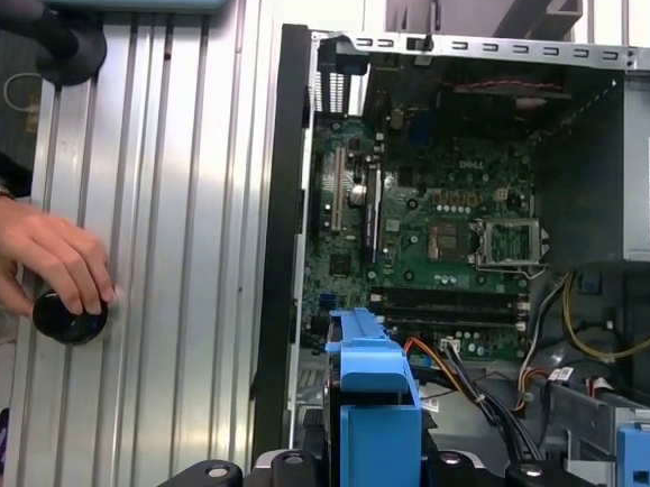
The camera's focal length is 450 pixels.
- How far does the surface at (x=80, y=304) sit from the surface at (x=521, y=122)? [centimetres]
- Just about 43.6 cm.
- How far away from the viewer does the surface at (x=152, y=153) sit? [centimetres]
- It's about 49.9 cm away.
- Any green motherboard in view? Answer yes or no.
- Yes.
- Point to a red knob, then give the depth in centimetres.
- There isn't a red knob in this view.
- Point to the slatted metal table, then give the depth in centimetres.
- (x=181, y=264), 48.3 cm
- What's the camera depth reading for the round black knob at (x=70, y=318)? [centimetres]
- Approximately 42.6 cm.
